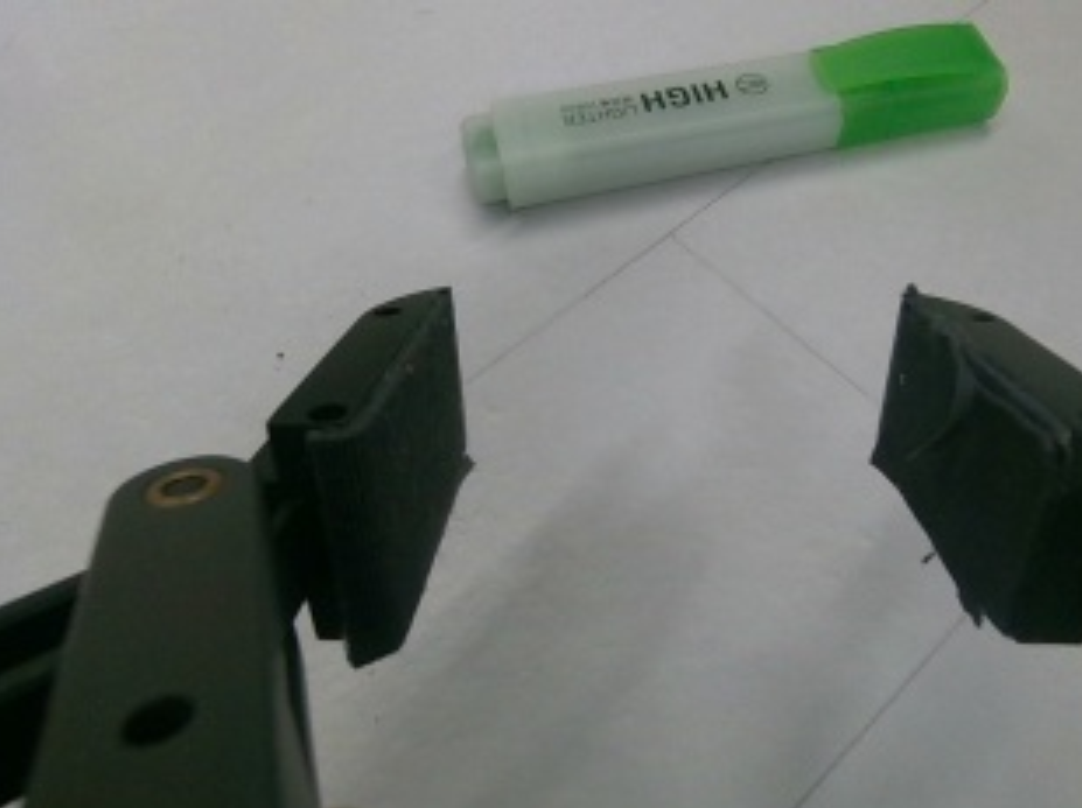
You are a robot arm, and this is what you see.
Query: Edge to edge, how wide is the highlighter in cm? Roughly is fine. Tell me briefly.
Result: About 2cm.
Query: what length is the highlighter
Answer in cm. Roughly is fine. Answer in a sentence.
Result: I make the highlighter about 12cm.
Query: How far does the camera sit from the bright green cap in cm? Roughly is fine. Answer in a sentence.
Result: The depth is 17cm.
